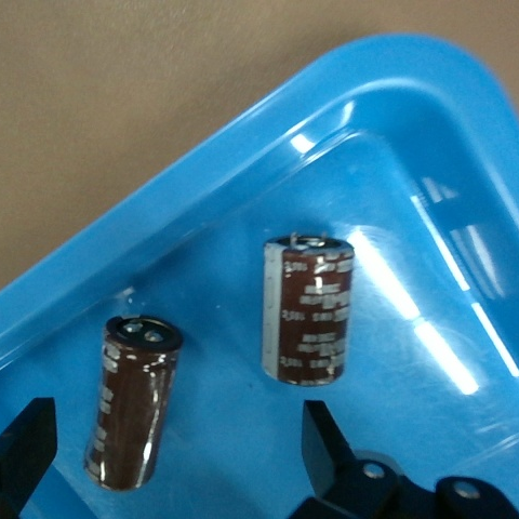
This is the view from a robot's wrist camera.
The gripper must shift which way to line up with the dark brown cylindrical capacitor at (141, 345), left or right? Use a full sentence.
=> To grasp the dark brown cylindrical capacitor at (141, 345), the jaws have to slide left.
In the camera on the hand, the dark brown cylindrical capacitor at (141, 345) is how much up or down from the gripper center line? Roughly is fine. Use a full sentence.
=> From the hand camera's perspective, the dark brown cylindrical capacitor at (141, 345) is offset from the gripper centerline by 3 cm up.
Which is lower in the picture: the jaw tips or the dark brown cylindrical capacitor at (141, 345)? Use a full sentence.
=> In the picture, the jaw tips appear lower than the dark brown cylindrical capacitor at (141, 345).
